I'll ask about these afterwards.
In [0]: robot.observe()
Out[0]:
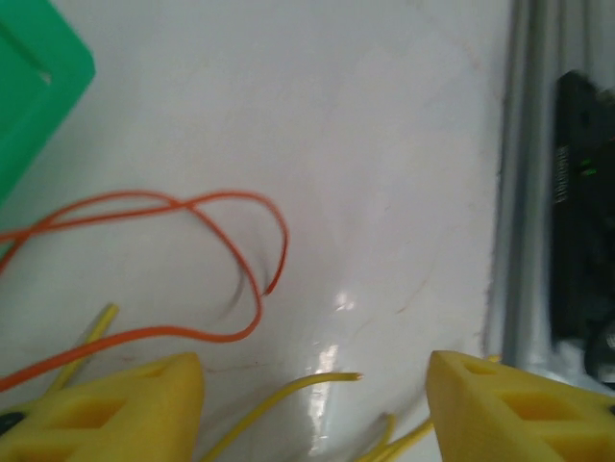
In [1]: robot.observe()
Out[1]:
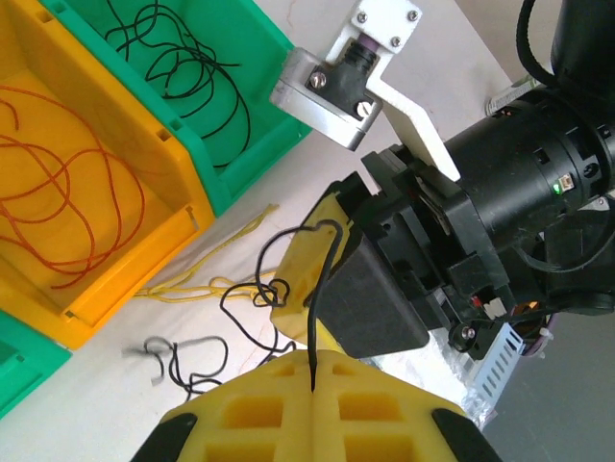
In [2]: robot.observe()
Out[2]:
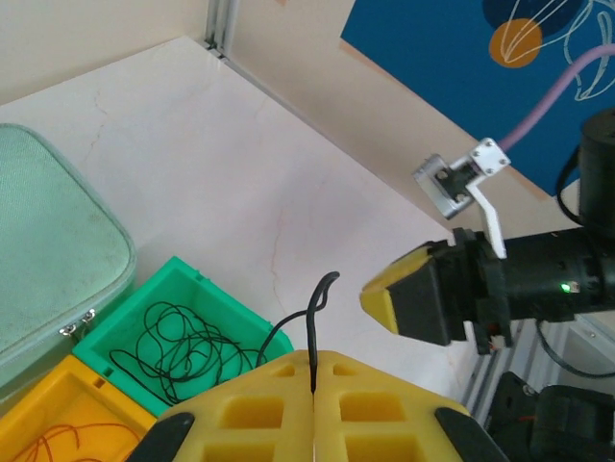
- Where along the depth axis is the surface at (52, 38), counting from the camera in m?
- around 0.502 m
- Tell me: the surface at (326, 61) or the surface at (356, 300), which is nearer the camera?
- the surface at (356, 300)
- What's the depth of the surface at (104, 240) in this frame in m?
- around 0.349 m
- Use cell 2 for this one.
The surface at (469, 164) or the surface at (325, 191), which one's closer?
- the surface at (469, 164)
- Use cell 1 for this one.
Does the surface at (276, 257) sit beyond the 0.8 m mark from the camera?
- no
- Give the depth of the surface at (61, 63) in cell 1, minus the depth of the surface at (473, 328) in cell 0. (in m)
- 0.056 m
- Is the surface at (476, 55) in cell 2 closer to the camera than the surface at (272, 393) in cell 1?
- no
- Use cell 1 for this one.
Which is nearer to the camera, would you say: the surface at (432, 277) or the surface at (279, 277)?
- the surface at (432, 277)
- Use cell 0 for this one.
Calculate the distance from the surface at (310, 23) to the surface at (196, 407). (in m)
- around 0.181 m
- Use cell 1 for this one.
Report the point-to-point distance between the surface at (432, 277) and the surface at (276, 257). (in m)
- around 0.187 m
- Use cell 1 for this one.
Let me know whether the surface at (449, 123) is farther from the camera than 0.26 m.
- yes
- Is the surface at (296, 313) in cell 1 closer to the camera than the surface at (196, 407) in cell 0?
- no
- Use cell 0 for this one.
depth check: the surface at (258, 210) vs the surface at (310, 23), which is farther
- the surface at (310, 23)
